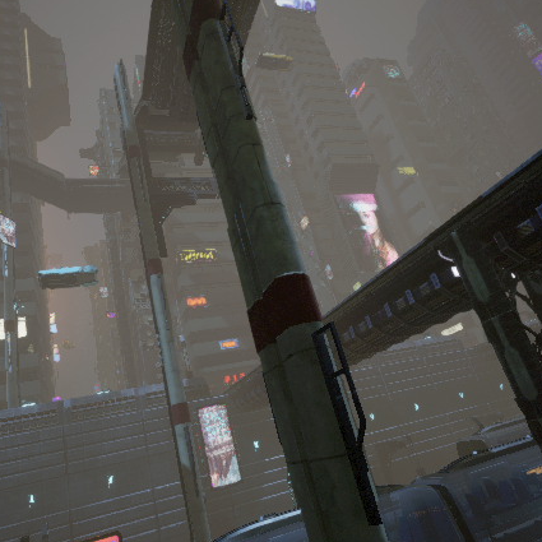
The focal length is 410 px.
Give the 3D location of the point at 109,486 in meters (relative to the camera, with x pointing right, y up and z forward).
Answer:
(-12.34, -16.42, 28.89)

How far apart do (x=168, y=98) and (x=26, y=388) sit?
32.4 m

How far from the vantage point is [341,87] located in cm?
7707

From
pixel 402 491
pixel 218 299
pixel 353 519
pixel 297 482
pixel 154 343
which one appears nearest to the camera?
pixel 353 519

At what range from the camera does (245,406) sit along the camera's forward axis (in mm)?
33087

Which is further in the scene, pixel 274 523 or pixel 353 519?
pixel 274 523

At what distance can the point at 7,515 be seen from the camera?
84.5 ft

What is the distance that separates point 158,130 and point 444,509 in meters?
31.7

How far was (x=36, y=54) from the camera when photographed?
65206mm

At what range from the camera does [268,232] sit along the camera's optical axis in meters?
9.07

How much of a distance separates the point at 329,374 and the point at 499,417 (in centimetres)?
4079

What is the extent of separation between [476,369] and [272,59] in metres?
42.5

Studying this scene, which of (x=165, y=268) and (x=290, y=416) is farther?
(x=165, y=268)

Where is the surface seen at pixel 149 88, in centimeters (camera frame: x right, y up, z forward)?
(-800, 1179, 2683)

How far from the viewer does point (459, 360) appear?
4694 centimetres

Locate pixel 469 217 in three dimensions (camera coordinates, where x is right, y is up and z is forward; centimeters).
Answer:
(608, 160, 1347)

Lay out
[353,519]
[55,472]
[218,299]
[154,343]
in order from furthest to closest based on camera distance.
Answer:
[218,299] → [154,343] → [55,472] → [353,519]

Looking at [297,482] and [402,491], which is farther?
[402,491]

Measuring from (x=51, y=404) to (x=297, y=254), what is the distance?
3021 cm

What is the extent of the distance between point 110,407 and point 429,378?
1272 inches

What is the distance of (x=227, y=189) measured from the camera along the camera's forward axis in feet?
36.1

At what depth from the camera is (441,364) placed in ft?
150

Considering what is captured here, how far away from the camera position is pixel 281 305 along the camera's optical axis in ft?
27.8
